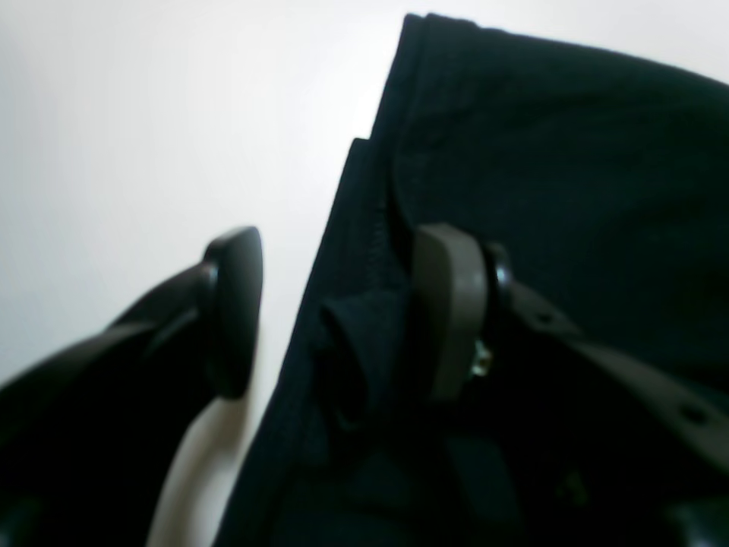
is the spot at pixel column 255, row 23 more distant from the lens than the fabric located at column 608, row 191 yes
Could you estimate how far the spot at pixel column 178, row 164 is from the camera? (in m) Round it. 0.16 m, roughly.
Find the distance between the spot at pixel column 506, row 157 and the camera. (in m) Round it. About 0.14 m.
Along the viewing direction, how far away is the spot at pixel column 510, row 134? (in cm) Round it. Estimated at 14 cm.
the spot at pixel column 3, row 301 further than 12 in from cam no
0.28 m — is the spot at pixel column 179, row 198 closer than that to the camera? yes
